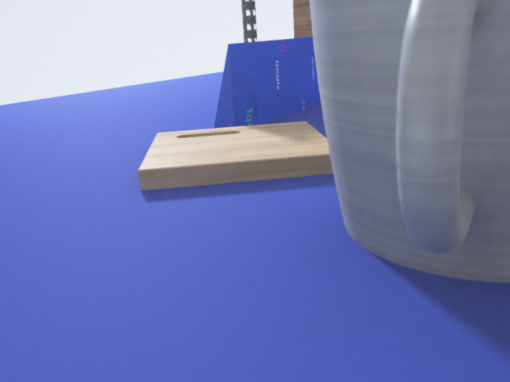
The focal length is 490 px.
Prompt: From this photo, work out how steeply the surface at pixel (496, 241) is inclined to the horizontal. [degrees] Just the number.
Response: 79

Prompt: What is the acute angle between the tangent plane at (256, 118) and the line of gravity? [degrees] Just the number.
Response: 0

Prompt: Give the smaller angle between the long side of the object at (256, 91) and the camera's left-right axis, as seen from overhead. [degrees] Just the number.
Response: 57

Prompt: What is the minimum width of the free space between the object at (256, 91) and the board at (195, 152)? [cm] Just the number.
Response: 3

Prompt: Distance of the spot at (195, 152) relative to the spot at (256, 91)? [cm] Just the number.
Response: 12

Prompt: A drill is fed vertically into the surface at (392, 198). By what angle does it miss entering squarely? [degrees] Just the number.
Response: 80

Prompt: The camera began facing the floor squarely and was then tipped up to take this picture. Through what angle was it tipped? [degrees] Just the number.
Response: 72

